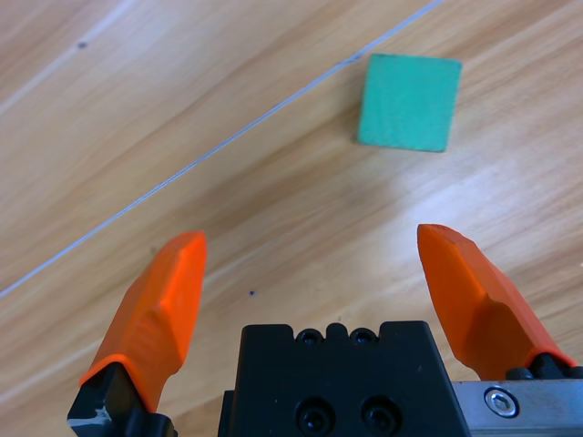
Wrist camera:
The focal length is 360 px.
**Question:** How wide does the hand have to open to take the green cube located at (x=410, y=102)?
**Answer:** 1.6 in

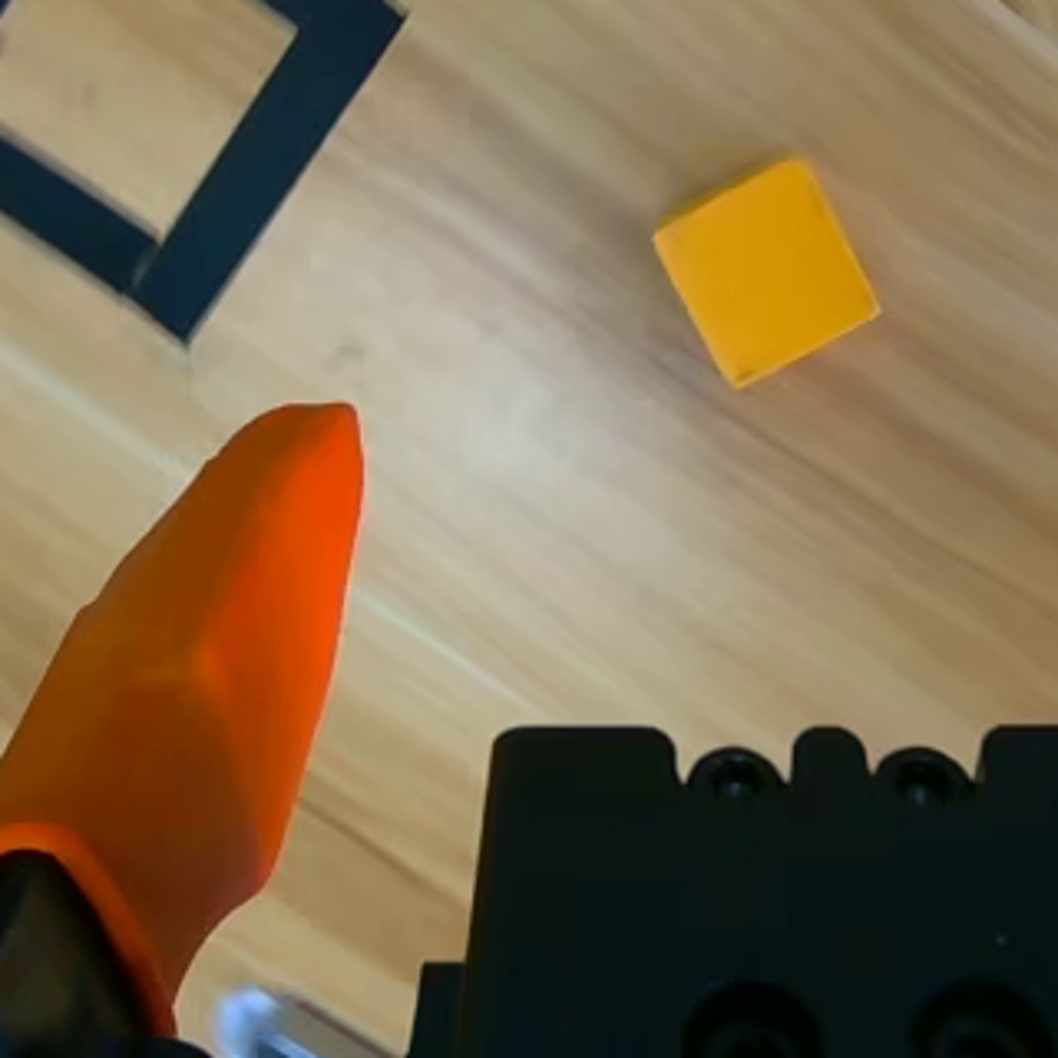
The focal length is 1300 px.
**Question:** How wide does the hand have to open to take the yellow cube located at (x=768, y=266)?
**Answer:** 1.5 in

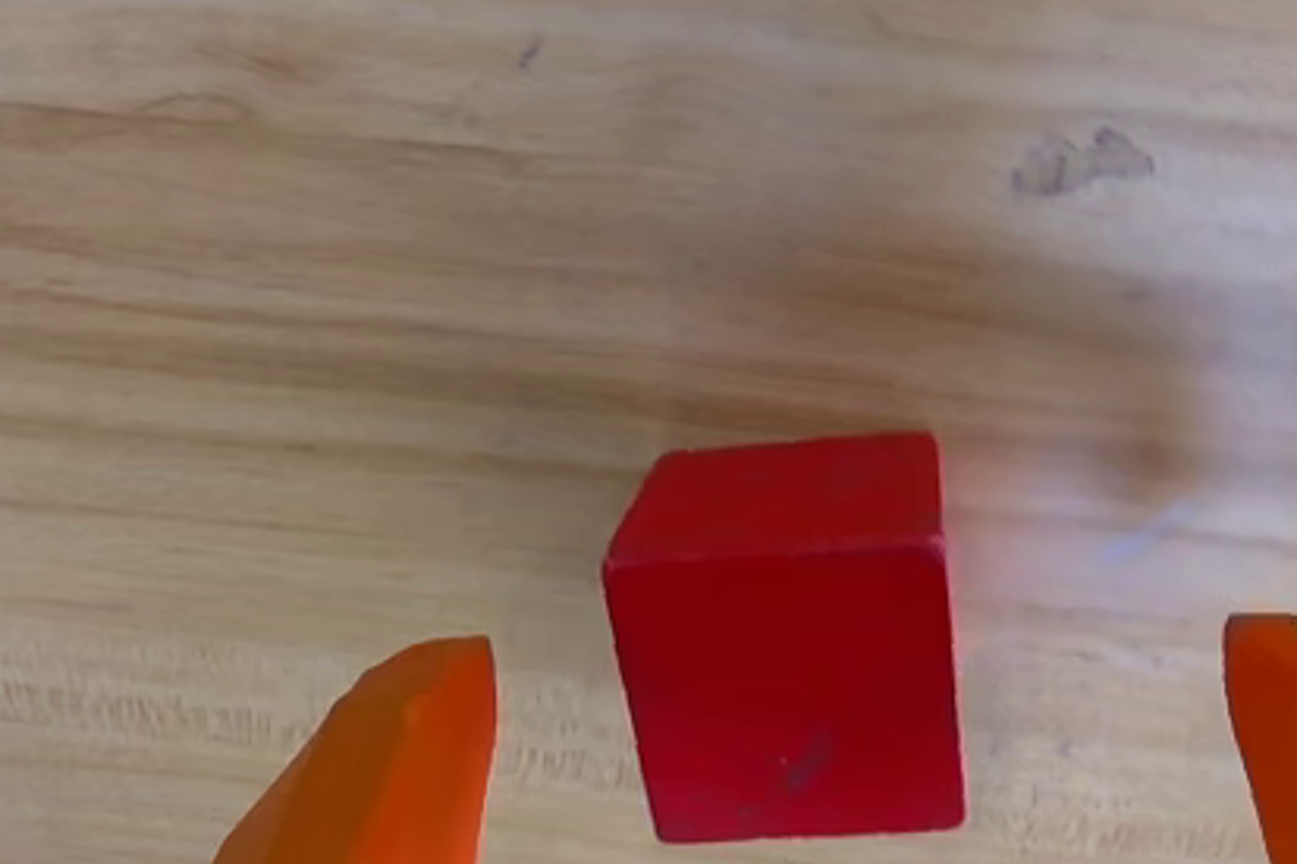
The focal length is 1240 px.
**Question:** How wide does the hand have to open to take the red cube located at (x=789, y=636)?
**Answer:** 1.6 in

